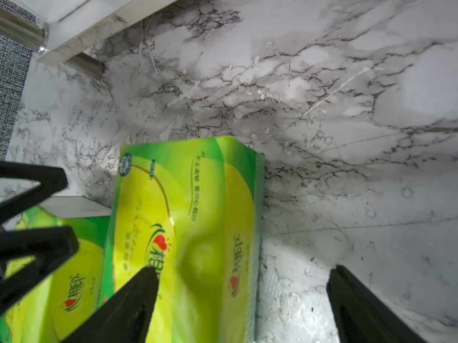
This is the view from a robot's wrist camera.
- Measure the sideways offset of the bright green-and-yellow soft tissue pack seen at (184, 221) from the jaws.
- 1.3 inches left.
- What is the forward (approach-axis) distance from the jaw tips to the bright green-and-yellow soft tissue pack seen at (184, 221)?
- 0.9 inches.
